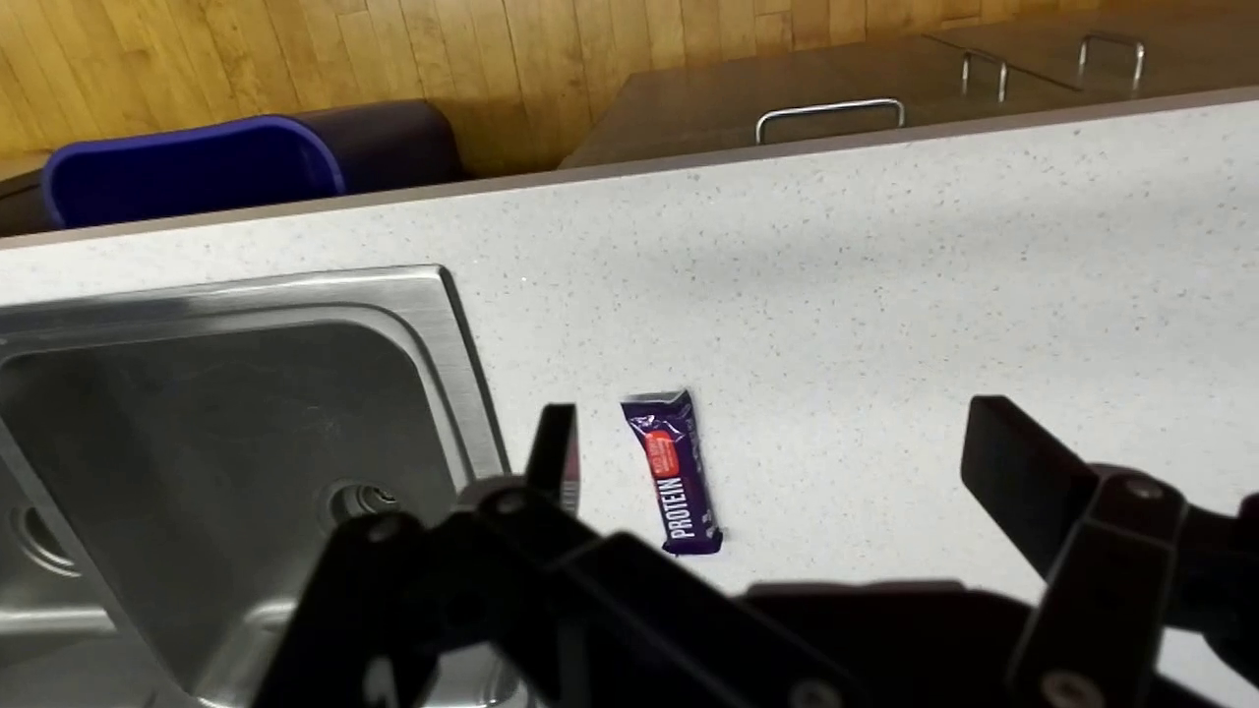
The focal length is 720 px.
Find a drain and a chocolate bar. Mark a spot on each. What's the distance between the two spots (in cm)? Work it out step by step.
Drain: at (41, 554), depth ≈ 82.8 cm
Chocolate bar: at (657, 411), depth ≈ 49.3 cm
Gap in the image plane ≈ 72.7 cm
Depth gap = 82.8 − 49.3 = 33.5 cm
Straight-line distance = √(gap in the image plane² + depth gap²) = √(72.7² + 33.5²) = 80.0 cm
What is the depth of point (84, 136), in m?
1.347
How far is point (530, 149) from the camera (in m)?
1.278
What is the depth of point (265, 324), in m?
0.509
